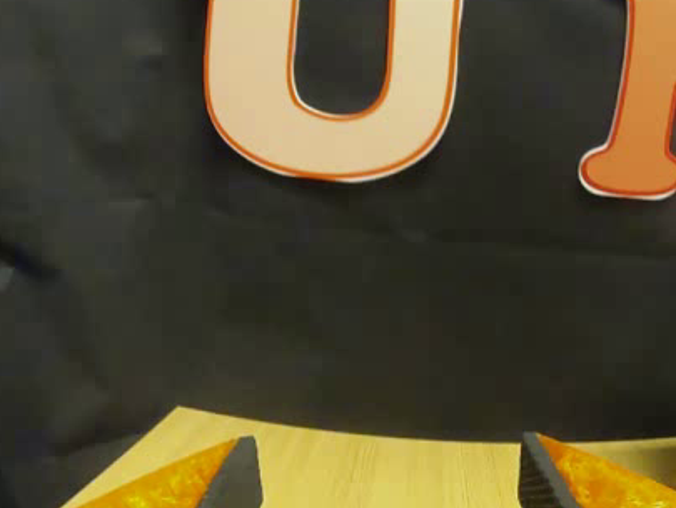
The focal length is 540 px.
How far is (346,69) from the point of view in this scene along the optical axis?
549 millimetres

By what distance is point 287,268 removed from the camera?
0.631 m

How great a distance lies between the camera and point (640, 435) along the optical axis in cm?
60.1

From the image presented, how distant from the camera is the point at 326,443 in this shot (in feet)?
2.204

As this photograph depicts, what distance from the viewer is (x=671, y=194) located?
49.9cm

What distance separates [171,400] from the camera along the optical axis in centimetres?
73.0

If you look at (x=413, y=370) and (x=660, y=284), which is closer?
(x=660, y=284)

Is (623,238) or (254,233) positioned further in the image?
(254,233)

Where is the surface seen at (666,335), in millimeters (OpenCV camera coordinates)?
(391, 120, 551)

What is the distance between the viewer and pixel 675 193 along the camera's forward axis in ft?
1.631

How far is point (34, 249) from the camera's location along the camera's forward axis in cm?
58.4

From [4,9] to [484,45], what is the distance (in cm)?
57.6

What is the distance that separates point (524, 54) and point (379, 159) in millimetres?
202

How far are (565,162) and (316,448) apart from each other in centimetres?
50.2

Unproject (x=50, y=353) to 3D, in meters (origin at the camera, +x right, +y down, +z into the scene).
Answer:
(-0.375, 0.152, 0.617)

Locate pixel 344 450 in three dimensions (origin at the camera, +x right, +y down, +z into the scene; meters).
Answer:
(0.004, 0.291, 0.656)

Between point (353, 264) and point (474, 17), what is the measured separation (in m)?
0.338

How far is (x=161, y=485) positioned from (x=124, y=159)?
0.593 metres

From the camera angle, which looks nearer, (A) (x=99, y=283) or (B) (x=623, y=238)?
(B) (x=623, y=238)

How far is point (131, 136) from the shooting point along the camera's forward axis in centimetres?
62.8

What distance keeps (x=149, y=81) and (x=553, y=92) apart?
489 mm
